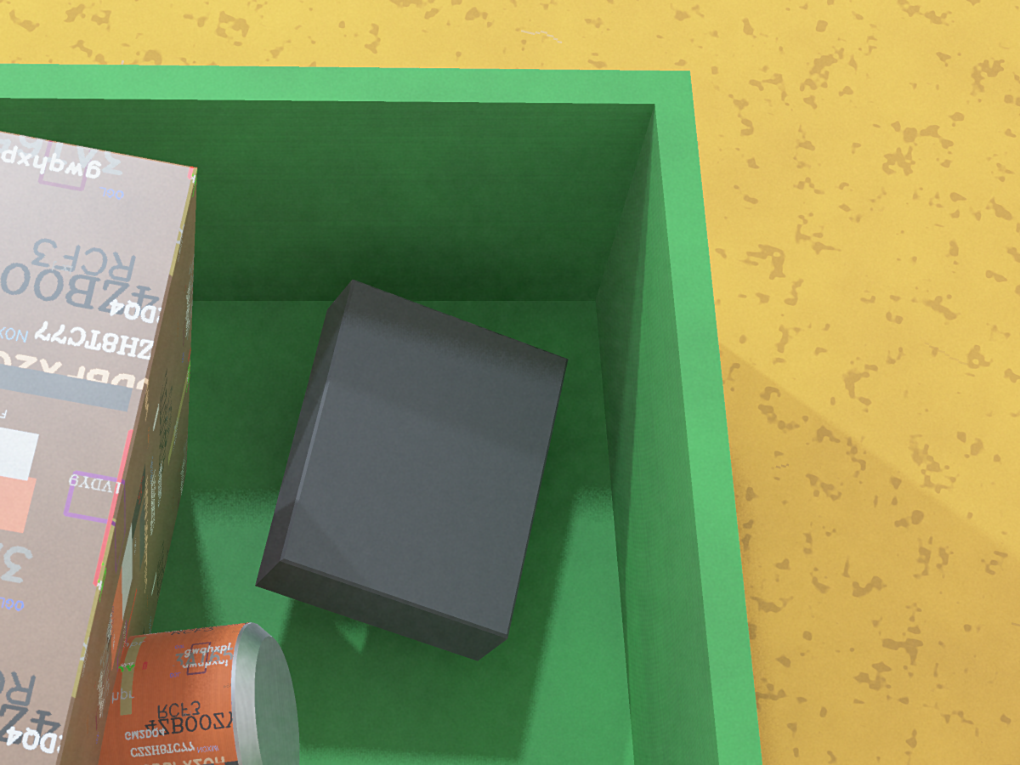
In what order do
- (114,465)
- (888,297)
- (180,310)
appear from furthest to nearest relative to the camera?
(888,297)
(180,310)
(114,465)

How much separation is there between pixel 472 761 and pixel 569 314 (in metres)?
0.15

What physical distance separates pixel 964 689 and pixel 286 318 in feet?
0.77

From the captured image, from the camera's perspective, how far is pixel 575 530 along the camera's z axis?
34.14 inches

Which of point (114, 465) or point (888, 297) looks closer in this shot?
point (114, 465)

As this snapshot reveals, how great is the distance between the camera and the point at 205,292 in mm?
883

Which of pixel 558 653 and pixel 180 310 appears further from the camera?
pixel 558 653

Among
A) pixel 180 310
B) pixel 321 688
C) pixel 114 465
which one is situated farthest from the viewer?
pixel 321 688

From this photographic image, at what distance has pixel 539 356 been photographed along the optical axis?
33.27 inches

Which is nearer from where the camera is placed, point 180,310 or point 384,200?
point 180,310

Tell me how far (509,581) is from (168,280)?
0.17m

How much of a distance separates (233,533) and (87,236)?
7.26 inches

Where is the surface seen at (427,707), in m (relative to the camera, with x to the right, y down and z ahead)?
(-0.024, 0.095, 0.837)

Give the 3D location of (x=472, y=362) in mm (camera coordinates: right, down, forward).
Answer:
(-11, -6, 836)

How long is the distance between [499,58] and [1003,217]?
17.3 centimetres

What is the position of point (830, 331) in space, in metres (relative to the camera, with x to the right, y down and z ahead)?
(0.102, -0.016, 0.912)

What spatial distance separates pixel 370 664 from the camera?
84.1cm

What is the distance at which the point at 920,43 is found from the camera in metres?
0.96

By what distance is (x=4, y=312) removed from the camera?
2.222ft

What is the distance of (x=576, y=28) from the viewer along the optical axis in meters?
0.95

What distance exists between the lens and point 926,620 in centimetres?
87.1

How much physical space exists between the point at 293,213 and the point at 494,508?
0.347 feet

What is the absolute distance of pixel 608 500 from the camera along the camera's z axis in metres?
0.87
